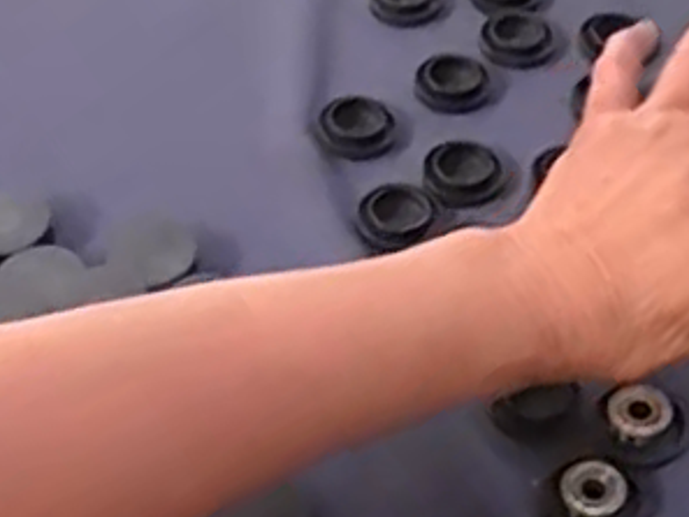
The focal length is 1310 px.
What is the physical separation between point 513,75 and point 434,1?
5.9 centimetres

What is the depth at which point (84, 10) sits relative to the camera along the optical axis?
0.605 metres

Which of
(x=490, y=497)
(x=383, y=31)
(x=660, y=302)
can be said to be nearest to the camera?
(x=660, y=302)

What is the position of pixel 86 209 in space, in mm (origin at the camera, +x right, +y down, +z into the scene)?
(-104, -20, 537)

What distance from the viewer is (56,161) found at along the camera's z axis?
0.555 meters

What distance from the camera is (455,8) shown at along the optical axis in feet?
2.005

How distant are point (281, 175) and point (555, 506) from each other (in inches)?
7.54

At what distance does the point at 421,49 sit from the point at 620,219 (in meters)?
0.211

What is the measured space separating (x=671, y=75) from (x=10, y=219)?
25.3cm

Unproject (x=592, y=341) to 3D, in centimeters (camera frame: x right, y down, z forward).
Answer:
(7.6, 2.5, 39.8)

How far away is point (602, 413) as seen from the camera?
460mm

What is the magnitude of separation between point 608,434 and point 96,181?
23.7 centimetres

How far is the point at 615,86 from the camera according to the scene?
18.04 inches

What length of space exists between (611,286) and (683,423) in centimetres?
8.2

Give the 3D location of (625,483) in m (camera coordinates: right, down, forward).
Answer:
(0.094, 0.075, 0.433)

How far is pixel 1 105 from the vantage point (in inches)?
22.43

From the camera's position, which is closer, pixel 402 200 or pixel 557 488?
pixel 557 488

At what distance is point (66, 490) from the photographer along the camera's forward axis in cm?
33.1

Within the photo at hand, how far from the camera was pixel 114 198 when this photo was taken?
0.548m

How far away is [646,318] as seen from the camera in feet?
1.308

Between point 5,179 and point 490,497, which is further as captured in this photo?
point 5,179

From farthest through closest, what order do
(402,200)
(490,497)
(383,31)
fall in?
(383,31) > (402,200) > (490,497)

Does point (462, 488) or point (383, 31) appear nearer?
point (462, 488)
